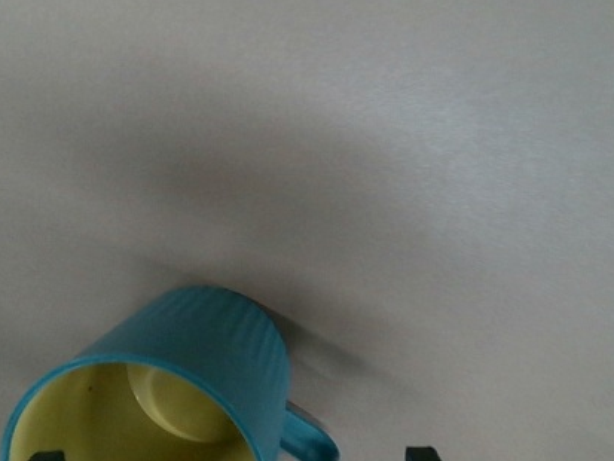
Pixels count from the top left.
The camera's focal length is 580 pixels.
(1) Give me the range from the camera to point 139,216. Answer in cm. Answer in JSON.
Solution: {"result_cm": 24.5}
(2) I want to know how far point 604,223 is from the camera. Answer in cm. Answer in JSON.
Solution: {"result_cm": 23.6}
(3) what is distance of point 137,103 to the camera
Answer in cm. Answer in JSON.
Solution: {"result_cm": 23.9}
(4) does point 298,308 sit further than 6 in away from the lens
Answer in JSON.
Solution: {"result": true}
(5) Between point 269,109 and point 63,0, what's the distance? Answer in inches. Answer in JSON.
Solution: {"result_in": 3.8}
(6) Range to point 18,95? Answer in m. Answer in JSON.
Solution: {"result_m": 0.241}
